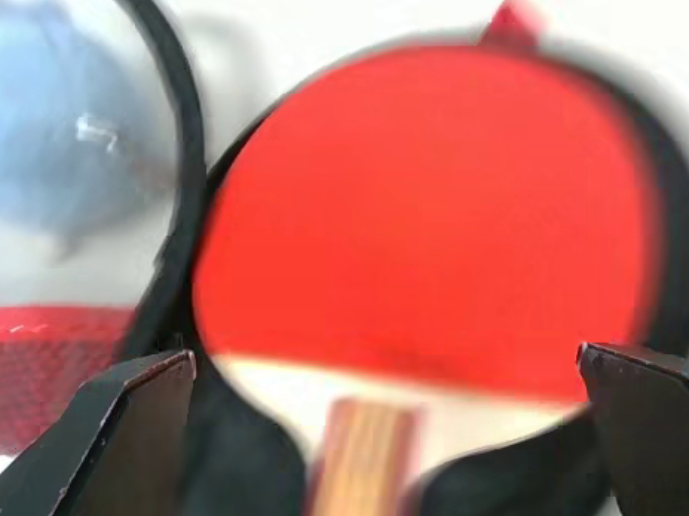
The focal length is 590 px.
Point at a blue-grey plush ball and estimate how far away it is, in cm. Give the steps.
Location: (23, 73)
Opposite edges: (31, 228), (55, 1)
Apparent span = √((55 − 31)² + (228 − 1)²) = 228 px
True span ≈ 7.7 cm
Distance = focal length × true span / apparent span = 590 × 7.7 / 228 = 19.9 cm
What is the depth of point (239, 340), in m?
0.183
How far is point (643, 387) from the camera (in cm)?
8.3
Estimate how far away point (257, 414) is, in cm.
18.1
